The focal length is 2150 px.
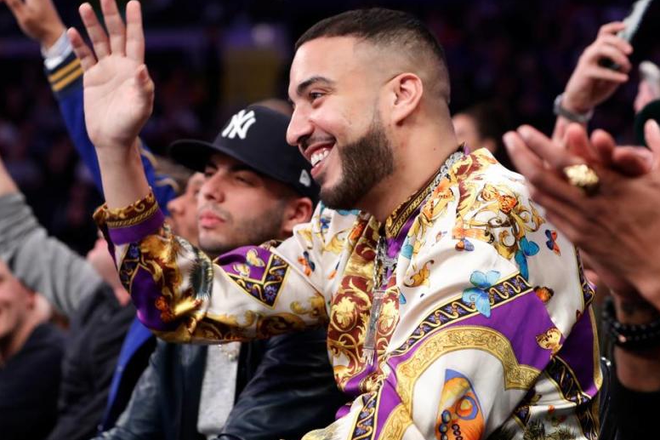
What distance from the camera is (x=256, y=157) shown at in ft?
17.9

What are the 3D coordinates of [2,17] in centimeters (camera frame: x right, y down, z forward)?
(-389, -241, 2558)

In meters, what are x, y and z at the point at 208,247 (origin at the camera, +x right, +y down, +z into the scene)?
(-0.31, 0.07, 5.51)

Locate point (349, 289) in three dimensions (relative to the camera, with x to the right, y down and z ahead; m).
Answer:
(0.04, 0.14, 4.39)

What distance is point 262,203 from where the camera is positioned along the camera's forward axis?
5.57 meters

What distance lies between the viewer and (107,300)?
769cm

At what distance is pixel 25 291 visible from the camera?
8422 millimetres

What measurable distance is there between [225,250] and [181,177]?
6.29ft

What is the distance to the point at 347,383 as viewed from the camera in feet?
13.8

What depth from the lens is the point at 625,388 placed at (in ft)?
11.1

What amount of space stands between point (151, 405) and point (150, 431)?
0.07m

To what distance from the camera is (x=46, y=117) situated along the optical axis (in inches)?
903

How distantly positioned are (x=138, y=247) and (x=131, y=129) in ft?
0.83

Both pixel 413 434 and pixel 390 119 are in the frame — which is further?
pixel 390 119

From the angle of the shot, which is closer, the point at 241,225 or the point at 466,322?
the point at 466,322

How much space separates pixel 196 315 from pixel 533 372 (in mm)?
1052

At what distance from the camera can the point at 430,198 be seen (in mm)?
4117

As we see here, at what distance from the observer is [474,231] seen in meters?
3.75

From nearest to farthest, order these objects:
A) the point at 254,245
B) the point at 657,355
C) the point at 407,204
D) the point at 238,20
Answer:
1. the point at 657,355
2. the point at 407,204
3. the point at 254,245
4. the point at 238,20

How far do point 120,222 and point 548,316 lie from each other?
100 cm

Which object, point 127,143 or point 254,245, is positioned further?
point 254,245

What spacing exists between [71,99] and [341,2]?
60.4 ft

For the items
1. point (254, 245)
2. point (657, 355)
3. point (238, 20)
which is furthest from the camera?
point (238, 20)
